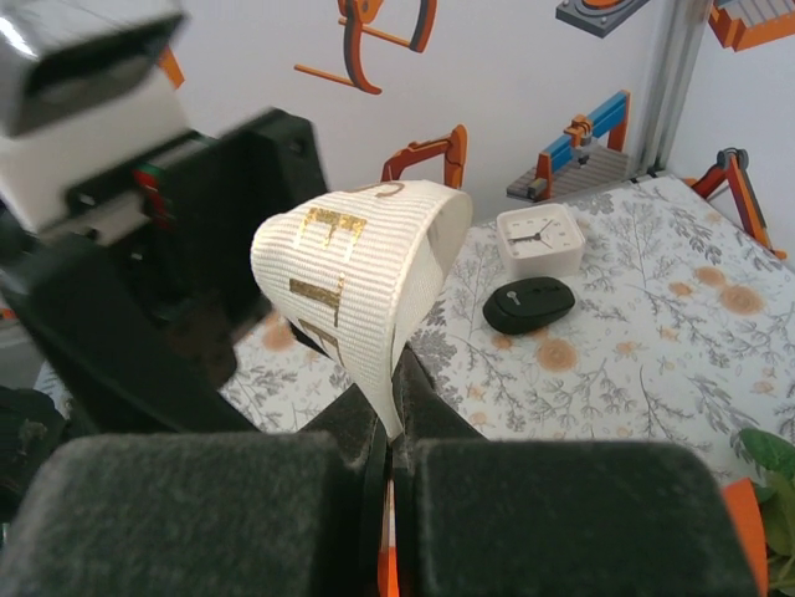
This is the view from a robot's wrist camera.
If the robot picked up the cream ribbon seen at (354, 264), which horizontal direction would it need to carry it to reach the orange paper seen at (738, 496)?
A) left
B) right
B)
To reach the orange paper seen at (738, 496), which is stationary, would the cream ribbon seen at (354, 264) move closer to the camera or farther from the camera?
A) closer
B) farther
B)
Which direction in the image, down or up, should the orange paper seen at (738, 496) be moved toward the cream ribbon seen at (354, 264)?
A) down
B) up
B)
